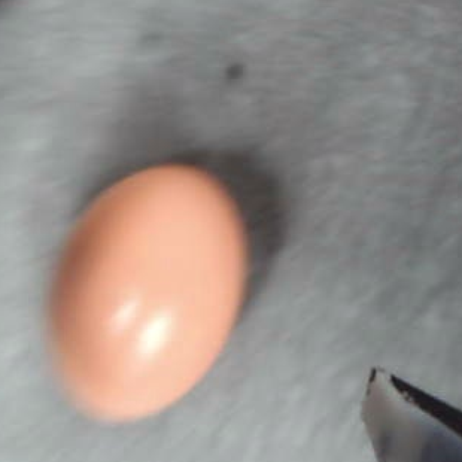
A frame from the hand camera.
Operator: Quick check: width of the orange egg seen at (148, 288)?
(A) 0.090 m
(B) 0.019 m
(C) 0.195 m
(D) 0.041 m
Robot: D
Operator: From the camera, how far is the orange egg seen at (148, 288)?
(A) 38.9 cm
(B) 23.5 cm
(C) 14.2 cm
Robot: C
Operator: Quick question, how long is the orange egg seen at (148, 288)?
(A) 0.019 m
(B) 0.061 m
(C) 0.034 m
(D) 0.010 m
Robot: B
